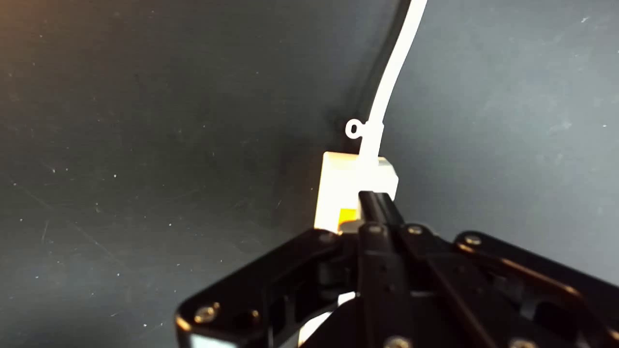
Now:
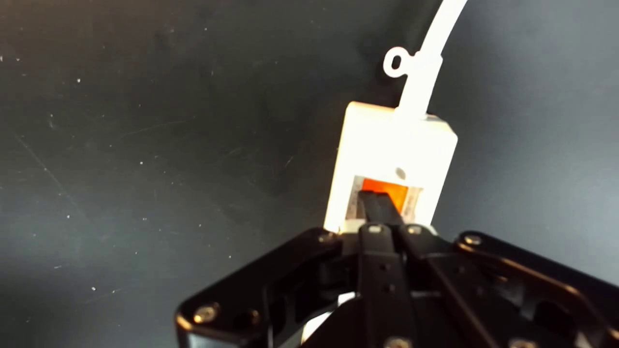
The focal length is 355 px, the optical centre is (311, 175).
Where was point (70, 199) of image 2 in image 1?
[118, 261]
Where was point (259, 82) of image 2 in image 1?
[248, 154]
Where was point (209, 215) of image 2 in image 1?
[227, 252]
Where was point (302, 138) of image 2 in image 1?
[285, 186]
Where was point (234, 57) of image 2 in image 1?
[227, 140]
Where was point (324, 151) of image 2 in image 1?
[303, 191]
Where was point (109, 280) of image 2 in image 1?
[156, 316]
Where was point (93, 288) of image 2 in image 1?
[144, 325]
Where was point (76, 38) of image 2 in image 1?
[109, 147]
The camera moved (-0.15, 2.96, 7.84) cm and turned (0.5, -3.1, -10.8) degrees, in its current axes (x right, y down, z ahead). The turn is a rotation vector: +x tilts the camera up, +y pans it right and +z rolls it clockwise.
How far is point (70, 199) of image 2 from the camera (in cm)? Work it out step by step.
Match in image 1: (118, 261)
Lens distortion: small
Corrected for the turn = (118, 261) rotated by (-0.5, 3.1, 10.8) degrees = (129, 227)
Disparity in x = 129 − 70 = 59 px
Pixels from centre = 129 − 311 = -182 px
Depth = (focal length × move right − pixels from centre × move ahead) ÷ disparity = (355 × (-0.15) − (-182) × 7.84) ÷ 59 = (-53.25 − (-1426.88)) ÷ 59 = 1373.63 ÷ 59 = 23.3 cm
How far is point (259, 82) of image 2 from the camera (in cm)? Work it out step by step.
Match in image 1: (248, 154)
Lens distortion: small
Corrected for the turn = (248, 154) rotated by (-0.5, 3.1, 10.8) degrees = (272, 148)
Disparity in y = 148 − 82 = 66 px
Pixels from centre = 148 − 175 = -27 px
Depth = (focal length × move down − pixels from centre × move ahead) ÷ disparity = (355 × 2.96 − (-27) × 7.84) ÷ 66 = (1050.8 − (-211.68)) ÷ 66 = 1262.48 ÷ 66 = 19.1 cm
